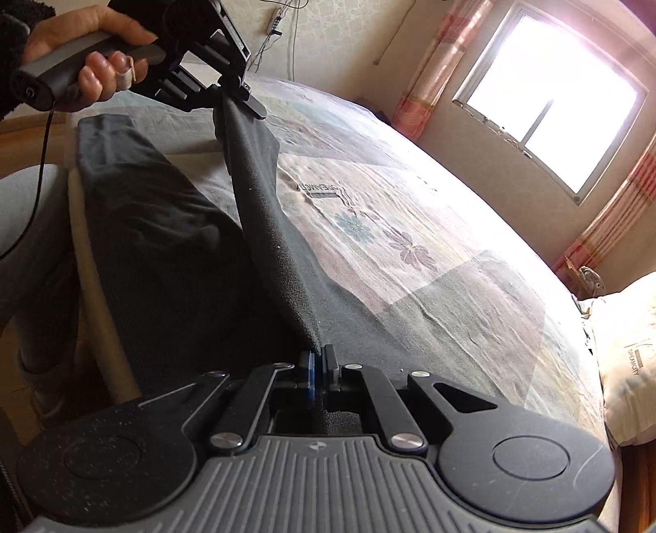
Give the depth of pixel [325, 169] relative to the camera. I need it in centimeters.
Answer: About 58.3 centimeters
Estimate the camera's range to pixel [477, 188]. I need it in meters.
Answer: About 2.245 meters
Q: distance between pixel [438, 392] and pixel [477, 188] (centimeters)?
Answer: About 266.4 centimeters
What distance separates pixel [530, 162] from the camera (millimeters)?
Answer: About 1901 millimeters
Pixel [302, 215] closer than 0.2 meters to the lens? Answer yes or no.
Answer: No
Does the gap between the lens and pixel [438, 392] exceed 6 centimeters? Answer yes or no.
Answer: Yes
